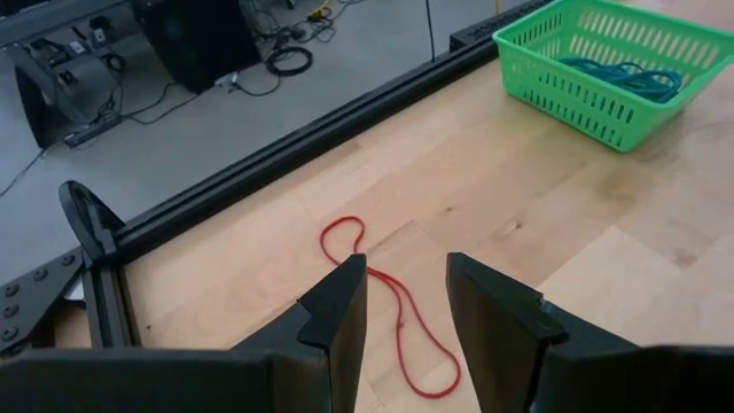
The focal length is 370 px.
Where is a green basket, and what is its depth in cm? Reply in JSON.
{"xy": [608, 32], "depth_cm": 34.0}
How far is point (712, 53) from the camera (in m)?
0.285
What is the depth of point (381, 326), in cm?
23.3
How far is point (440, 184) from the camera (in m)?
0.300
